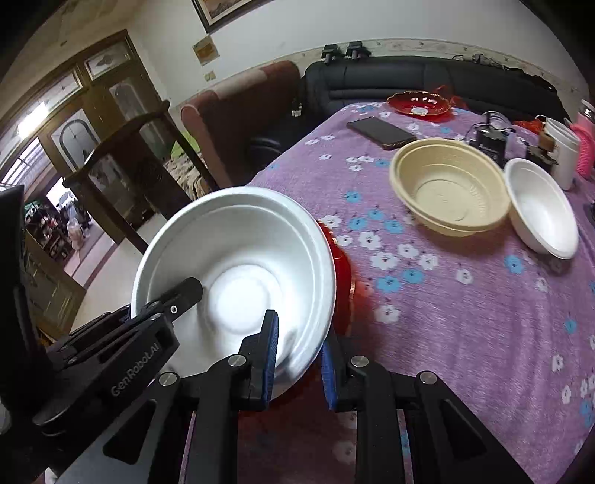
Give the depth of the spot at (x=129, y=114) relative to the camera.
I'd estimate 1.919 m.

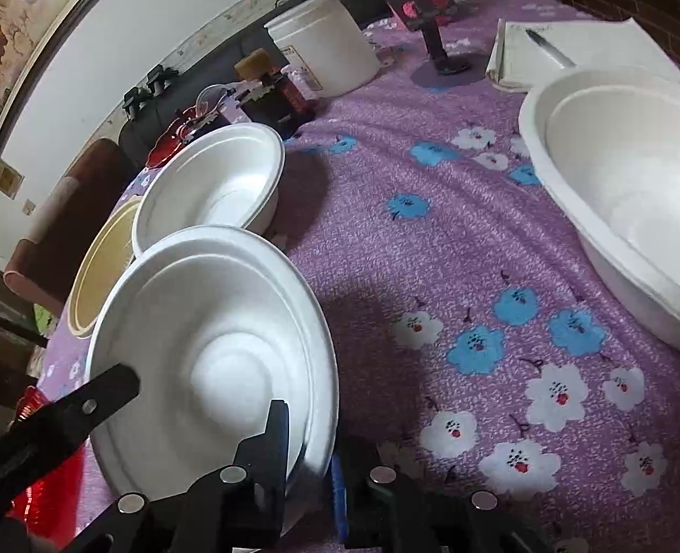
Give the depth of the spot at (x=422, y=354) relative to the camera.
I'd estimate 0.128 m.

